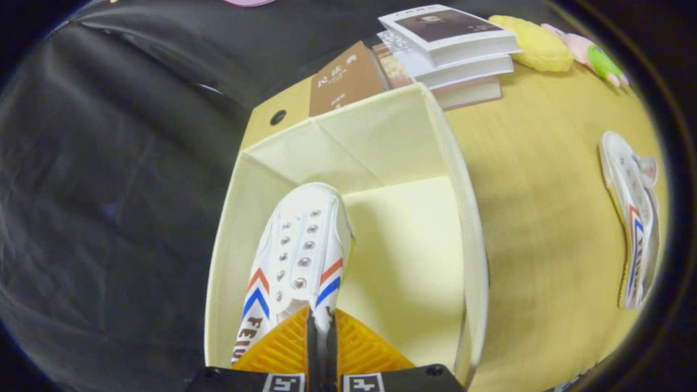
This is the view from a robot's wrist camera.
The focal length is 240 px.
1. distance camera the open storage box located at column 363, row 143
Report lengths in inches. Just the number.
8.7
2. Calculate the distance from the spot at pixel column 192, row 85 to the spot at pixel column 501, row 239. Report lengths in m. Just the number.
1.054
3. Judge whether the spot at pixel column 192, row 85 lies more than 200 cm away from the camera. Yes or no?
No.
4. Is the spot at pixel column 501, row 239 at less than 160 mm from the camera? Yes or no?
No.
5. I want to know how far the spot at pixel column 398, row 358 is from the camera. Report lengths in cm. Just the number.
7.9
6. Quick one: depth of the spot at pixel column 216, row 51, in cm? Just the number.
62.7
